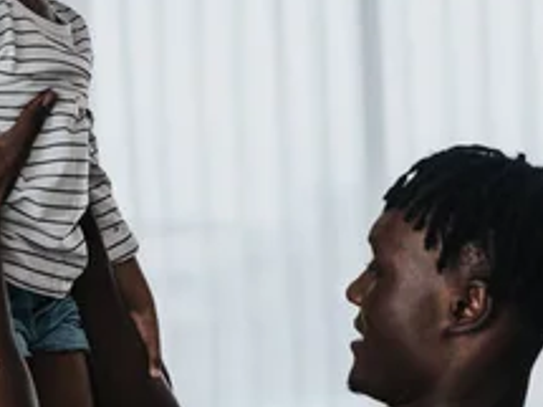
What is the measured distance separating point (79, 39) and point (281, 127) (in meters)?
3.17

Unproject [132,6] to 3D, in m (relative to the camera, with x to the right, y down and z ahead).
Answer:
(-0.42, -0.60, 5.52)

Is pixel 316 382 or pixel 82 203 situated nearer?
pixel 82 203

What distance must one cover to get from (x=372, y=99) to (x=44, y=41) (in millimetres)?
3253

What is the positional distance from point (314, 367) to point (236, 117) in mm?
771

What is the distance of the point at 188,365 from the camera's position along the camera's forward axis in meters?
5.42

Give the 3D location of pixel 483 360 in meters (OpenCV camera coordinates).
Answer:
(0.18, 0.14, 1.59)

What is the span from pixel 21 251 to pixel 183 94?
3.49m

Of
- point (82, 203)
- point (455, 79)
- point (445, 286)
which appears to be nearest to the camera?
point (445, 286)

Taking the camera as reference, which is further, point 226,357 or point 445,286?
point 226,357

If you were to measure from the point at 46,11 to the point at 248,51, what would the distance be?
10.6 feet

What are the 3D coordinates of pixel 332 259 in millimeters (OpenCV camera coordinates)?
(175, 161, 5286)

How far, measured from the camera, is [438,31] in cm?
521

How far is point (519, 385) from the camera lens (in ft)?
5.33

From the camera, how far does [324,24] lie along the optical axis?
17.5 feet

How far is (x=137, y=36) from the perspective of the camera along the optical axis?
5.51m

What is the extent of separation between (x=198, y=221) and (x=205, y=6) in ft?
2.11

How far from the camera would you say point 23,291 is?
78.8 inches

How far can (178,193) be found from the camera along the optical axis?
17.9ft

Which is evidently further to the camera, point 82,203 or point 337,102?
point 337,102

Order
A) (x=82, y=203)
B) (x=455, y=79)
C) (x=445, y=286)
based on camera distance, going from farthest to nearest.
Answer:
1. (x=455, y=79)
2. (x=82, y=203)
3. (x=445, y=286)

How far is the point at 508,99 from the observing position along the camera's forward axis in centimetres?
514

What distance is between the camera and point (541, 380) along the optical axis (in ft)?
16.7
